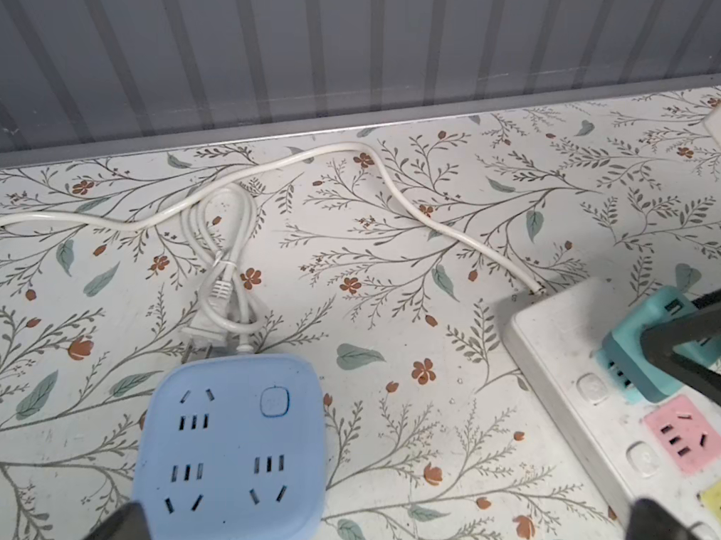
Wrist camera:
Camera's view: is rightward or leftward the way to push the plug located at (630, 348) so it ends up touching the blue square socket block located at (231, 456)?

Leftward.

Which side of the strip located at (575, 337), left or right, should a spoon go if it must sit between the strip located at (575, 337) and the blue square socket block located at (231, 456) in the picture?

Left.

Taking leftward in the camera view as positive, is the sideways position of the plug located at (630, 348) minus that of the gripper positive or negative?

Negative.

